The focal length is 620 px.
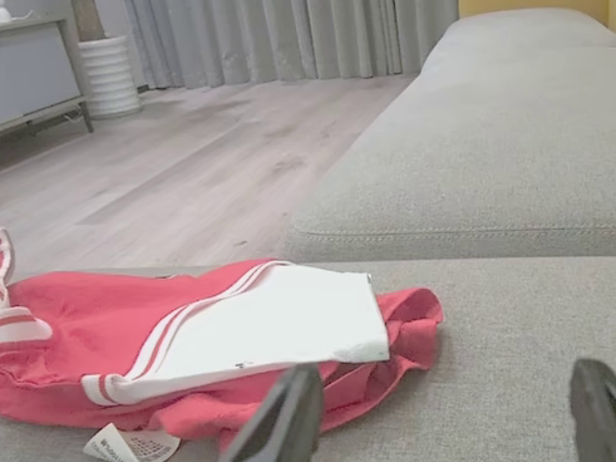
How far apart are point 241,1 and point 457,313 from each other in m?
3.87

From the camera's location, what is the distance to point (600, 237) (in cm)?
55.1

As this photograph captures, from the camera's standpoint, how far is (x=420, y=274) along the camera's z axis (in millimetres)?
433

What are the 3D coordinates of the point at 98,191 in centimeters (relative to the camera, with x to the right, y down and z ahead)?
(-67.6, -11.8, 226.6)

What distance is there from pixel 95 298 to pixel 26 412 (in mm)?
90

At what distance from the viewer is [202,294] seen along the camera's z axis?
36.9 centimetres

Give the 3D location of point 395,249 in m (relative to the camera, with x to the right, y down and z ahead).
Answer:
(0.087, 0.017, 0.621)

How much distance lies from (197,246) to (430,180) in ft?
3.39

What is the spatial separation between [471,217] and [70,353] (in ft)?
1.29

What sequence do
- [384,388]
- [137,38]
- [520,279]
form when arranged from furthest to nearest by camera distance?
[137,38], [520,279], [384,388]

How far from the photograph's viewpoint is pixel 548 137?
28.39 inches

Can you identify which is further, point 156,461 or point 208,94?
point 208,94

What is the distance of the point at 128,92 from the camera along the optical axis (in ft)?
11.65

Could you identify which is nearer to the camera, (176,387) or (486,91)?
(176,387)

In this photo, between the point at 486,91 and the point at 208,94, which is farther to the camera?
the point at 208,94

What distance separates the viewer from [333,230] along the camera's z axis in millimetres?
653

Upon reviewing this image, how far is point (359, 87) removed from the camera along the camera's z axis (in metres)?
3.48

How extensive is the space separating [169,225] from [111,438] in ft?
5.14

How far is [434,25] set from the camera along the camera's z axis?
3611mm

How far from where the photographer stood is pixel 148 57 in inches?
167.44

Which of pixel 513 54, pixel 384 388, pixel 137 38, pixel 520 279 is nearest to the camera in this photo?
pixel 384 388

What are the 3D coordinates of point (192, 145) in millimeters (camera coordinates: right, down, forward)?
(-445, -331, 2706)

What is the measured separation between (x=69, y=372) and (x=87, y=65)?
330.9 cm
